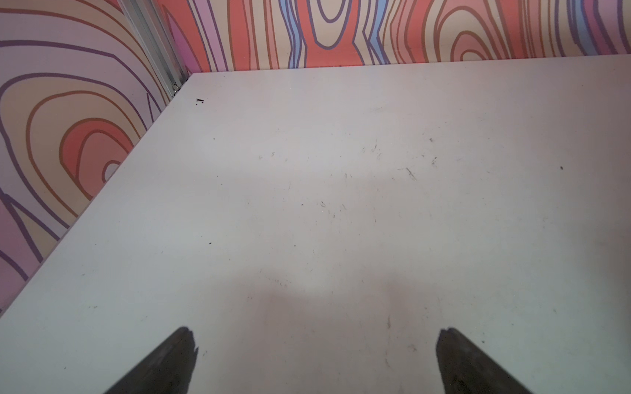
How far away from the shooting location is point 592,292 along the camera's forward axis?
0.158m

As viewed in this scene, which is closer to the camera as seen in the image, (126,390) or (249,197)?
(126,390)

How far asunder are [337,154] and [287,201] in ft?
0.240

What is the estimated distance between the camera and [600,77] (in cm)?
30.4

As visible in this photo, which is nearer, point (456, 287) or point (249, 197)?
point (456, 287)

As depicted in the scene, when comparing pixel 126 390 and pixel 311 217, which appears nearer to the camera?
pixel 126 390

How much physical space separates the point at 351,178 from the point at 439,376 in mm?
150

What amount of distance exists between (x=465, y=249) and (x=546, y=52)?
1.221 ft

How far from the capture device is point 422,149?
0.250 m

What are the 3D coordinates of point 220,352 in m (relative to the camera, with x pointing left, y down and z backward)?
(0.059, 0.091, -0.152)

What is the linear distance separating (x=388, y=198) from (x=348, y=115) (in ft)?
0.404

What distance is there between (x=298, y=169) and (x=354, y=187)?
0.059m

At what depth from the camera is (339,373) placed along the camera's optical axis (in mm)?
141

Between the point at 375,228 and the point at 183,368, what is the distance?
5.92 inches

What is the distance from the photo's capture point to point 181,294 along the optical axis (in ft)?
0.579

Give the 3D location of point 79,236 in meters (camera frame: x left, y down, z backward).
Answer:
(0.208, 0.033, -0.215)

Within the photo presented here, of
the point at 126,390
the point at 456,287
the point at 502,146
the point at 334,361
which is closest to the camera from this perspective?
the point at 126,390

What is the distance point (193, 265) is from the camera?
0.624 feet

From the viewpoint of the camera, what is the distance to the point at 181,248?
20.1 cm

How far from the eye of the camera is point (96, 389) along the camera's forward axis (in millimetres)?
144

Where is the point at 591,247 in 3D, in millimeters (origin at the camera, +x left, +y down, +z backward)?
(-193, 33, -176)

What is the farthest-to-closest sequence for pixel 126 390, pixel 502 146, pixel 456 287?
pixel 502 146, pixel 456 287, pixel 126 390

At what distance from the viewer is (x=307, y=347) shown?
15.0 cm
